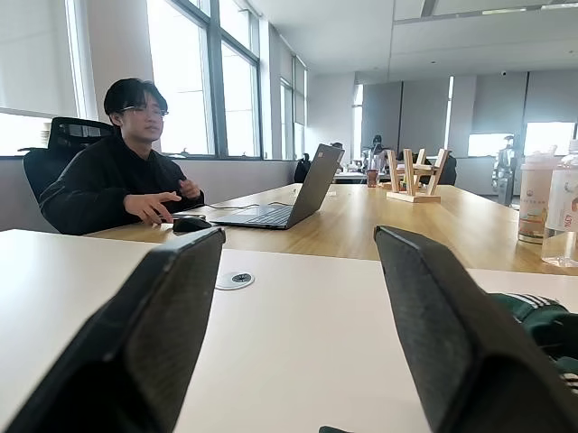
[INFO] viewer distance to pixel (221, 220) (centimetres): 87.7
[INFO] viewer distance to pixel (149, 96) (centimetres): 102.3
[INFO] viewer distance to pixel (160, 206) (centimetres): 80.7
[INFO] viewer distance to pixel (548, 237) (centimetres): 44.7
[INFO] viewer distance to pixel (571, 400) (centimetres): 4.1
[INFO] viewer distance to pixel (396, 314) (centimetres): 8.6
